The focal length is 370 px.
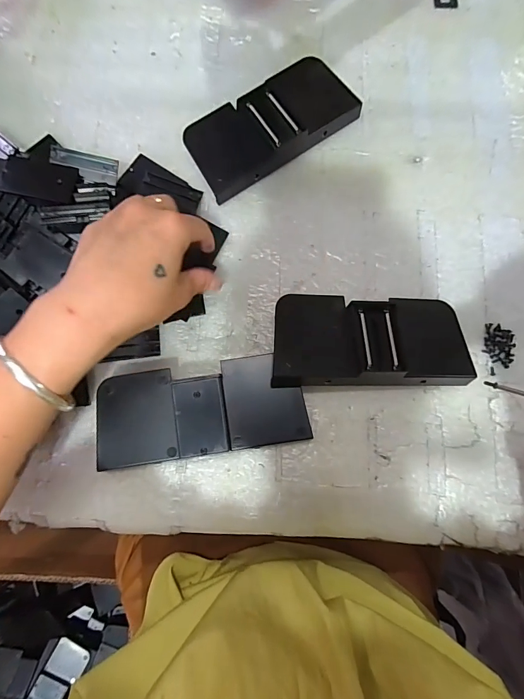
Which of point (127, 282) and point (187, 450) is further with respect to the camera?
point (187, 450)

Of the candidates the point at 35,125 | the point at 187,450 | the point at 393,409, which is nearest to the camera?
the point at 187,450

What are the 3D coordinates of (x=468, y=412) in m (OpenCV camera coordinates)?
(0.175, 0.053, 0.315)

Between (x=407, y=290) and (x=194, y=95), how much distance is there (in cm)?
28.8

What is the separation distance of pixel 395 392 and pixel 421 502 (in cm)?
8.9

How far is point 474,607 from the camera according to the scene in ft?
2.621

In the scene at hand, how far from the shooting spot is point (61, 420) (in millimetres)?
312

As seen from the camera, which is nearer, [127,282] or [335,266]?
[127,282]

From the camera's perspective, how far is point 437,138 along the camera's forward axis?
0.365 metres

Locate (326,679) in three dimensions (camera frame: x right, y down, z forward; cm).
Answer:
(3.5, 18.0, 20.2)

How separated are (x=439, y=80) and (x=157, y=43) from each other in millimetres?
291

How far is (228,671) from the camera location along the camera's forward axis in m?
0.198

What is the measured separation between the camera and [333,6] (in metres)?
0.395

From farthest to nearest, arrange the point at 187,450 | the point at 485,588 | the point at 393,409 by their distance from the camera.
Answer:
1. the point at 485,588
2. the point at 393,409
3. the point at 187,450

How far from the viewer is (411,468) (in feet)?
0.998

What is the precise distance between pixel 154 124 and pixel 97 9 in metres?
0.157

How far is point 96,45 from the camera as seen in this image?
0.383 meters

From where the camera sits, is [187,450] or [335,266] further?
[335,266]

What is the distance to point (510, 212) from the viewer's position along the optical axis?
348 mm

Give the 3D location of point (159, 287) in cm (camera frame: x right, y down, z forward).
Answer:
(-6.3, -3.8, 22.8)

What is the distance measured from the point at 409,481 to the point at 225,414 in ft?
0.523

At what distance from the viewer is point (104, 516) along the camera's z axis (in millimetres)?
299

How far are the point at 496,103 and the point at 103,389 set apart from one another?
45.9 cm
